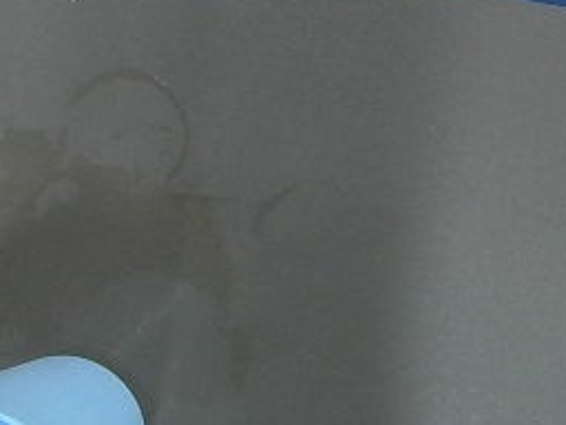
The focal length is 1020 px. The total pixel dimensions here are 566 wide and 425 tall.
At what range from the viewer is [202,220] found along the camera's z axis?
0.360m

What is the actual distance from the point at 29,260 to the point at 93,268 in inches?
0.90

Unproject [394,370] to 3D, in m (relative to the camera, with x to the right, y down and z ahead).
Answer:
(0.039, 0.054, 0.357)

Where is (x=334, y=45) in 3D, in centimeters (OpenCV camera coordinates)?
(1.7, -5.7, 34.4)

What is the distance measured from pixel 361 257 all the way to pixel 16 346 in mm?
126

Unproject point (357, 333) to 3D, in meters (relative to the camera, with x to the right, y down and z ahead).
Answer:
(0.026, 0.041, 0.357)

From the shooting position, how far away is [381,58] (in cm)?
34.2

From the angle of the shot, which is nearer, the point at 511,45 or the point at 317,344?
the point at 511,45

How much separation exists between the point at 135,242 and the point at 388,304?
0.295 ft

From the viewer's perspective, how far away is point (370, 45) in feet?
1.121

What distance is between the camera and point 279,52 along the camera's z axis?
1.139ft

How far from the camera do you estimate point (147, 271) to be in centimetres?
36.6

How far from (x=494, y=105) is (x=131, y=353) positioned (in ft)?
0.500

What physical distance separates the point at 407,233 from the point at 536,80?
0.068 m

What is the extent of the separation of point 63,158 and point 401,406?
14.5cm

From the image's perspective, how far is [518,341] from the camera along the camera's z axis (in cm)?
34.8

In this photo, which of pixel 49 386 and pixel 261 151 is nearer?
pixel 49 386

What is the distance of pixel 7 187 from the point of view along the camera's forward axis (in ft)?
1.215

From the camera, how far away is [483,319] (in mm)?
349

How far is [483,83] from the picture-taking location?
1.106 ft
